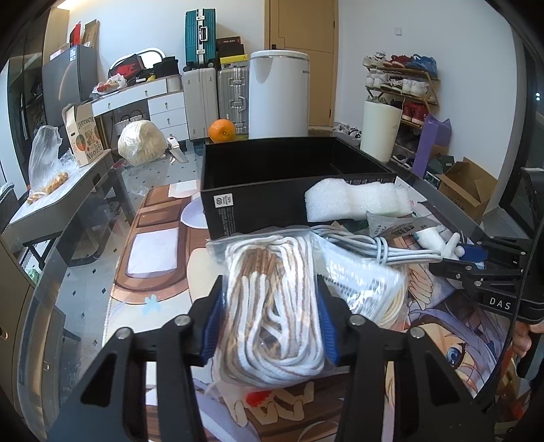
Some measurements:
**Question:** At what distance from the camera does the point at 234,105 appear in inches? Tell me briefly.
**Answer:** Looks like 65.1 inches.

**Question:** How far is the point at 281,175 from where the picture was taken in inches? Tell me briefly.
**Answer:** Approximately 10.6 inches.

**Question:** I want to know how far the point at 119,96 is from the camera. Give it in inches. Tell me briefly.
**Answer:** Roughly 48.2 inches.

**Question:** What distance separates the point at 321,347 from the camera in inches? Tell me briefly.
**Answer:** Roughly 3.3 inches.

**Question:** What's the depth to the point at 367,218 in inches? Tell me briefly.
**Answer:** About 5.4 inches.

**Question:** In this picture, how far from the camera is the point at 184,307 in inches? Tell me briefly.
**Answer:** Depth: 5.7 inches.

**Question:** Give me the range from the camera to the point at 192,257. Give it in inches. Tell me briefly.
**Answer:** Looks like 7.3 inches.

